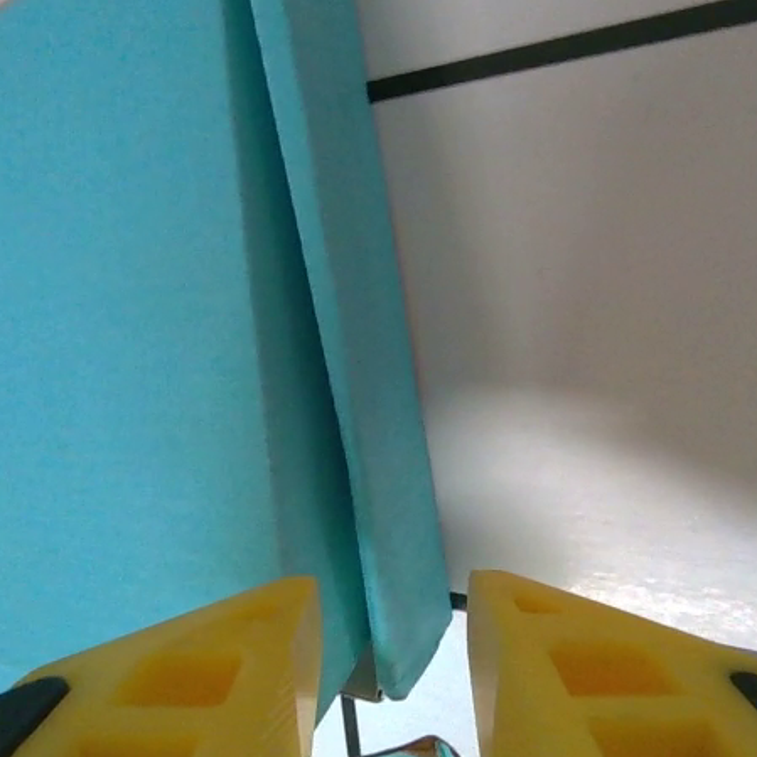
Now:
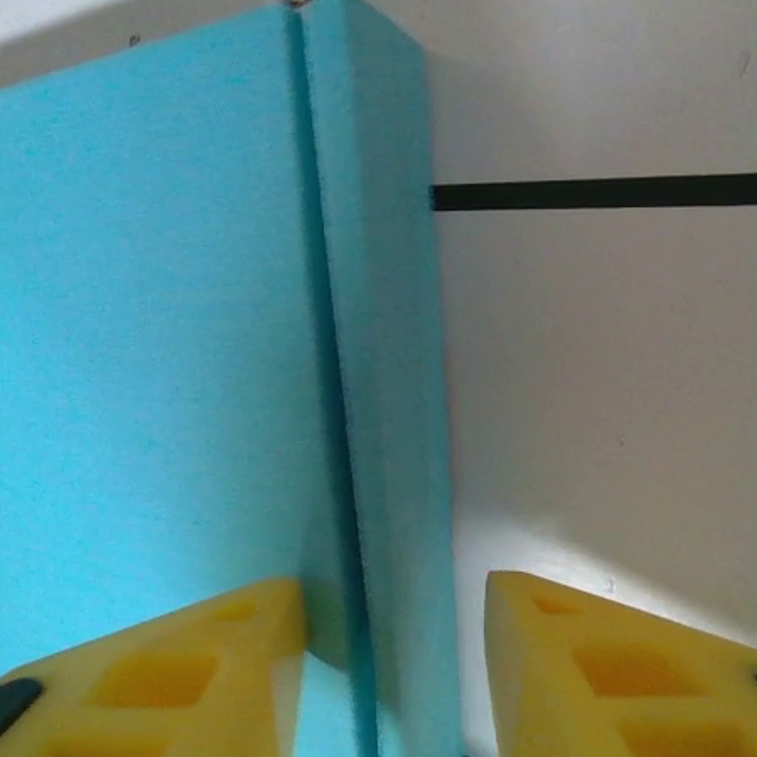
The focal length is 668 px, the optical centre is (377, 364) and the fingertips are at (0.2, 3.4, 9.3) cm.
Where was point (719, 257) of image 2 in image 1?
[598, 101]
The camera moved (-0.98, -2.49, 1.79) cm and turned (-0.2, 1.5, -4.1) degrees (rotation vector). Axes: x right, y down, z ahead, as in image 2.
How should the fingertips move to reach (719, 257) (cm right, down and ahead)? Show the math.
In image 1: (598, 101)
Lens distortion: small
With the camera's turn undone = (598, 101) rotated by (0.2, -1.5, 4.1) degrees = (597, 116)
Disparity in y = 116 - 257 = -141 px
Pixels from centre = 116 - 364 = -248 px
Depth = (focal length * move down - pixels from centre * move ahead) / disparity = (668 * (-2.49) - (-248) * 1.79) / (-141) = (-1663.32 - (-443.92)) / (-141) = -1219.4 / (-141) = 8.6 cm
Right of the camera = (x - centre x) * depth / focal length = (719 - 377) * 8.6 / 668 = 4.4 cm
Down from the camera = (y - centre y) * depth / focal length = (257 - 364) * 8.6 / 668 = -1.4 cm
From the fingertips = (right, down, depth) - fingertips = (4.4, -1.4, 8.6) - (0.2, 3.4, 9.3) = (4.2, -4.8, -0.7) cm
Is that point where the fingertips would close? no
